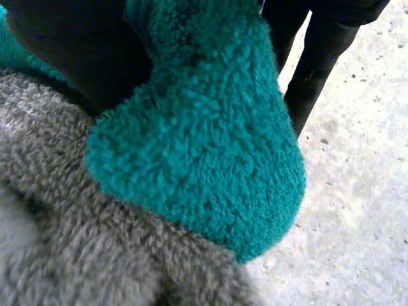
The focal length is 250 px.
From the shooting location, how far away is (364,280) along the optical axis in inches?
17.59

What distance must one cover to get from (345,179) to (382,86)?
19.7cm

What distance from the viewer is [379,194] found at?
461 millimetres

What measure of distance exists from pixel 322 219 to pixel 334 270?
0.091 m

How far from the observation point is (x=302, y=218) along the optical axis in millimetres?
468

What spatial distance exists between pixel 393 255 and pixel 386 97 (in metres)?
0.294

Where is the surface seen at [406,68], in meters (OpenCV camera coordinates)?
(0.399, -0.160, 0.483)

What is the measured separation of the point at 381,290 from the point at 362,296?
0.035 meters

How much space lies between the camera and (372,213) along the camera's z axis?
45.8 centimetres

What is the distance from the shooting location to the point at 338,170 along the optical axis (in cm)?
47.3

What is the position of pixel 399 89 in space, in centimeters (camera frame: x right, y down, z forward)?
(38.2, -11.8, 48.0)

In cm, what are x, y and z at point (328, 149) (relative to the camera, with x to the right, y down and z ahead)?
(24.3, -0.4, 47.9)

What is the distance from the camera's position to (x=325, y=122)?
485 mm

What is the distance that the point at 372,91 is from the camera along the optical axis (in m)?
0.484

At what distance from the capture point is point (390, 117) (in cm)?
47.5

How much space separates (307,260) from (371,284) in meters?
0.116

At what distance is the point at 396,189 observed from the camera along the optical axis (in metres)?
0.460

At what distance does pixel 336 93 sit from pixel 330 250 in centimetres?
30.0
